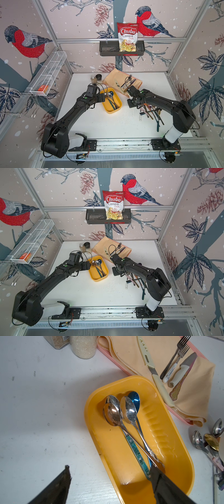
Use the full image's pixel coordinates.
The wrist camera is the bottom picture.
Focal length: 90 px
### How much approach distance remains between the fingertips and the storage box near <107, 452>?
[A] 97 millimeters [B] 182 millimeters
[A]

